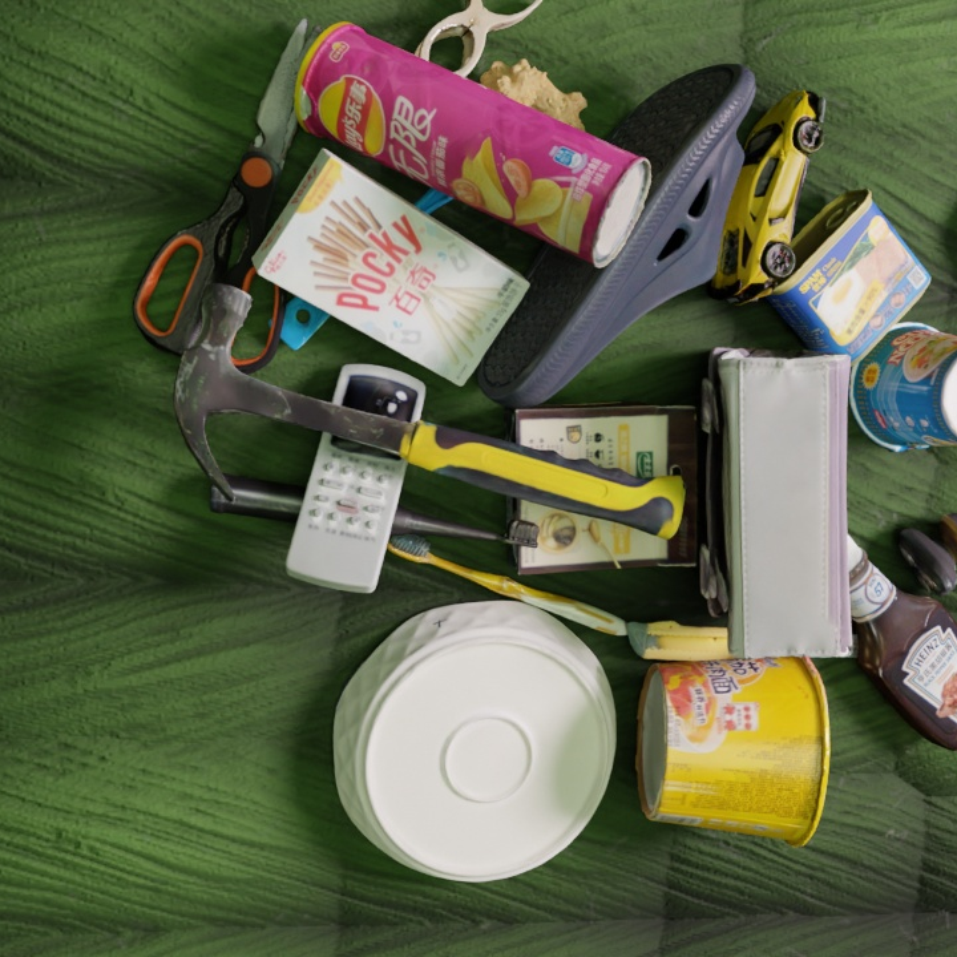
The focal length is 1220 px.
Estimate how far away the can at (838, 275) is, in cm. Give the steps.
Opposite edges: (792, 330), (895, 230)
True span parallel to the image plane: about 10.3 cm
Span in the image = sqrt((895 - 792)^2 + (330 - 230)^2) = 144 px
Depth = focal length * true span / span in the image = 1220 * 10.3 / 144 = 87.3 cm
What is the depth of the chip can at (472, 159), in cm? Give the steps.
Opposite edges: (302, 63), (638, 219)
True span parallel to the image plane: about 22.3 cm
Span in the image = sqrt((638 - 302)^2 + (219 - 63)^2) = 370 px
Depth = focal length * true span / span in the image = 1220 * 22.3 / 370 = 73.5 cm
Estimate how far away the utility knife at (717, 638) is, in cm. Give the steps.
Opposite edges: (628, 640), (855, 640)
True span parallel to the image plane: about 17.0 cm
Span in the image = 855 - 628 = 227 px
Depth = focal length * true span / span in the image = 1220 * 17.0 / 227 = 91.4 cm
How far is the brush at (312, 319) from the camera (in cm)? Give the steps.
Opposite edges: (280, 337), (585, 100)
True span parallel to the image plane: about 25.3 cm
Span in the image = sqrt((585 - 280)^2 + (337 - 100)^2) = 386 px
Depth = focal length * true span / span in the image = 1220 * 25.3 / 386 = 80.0 cm
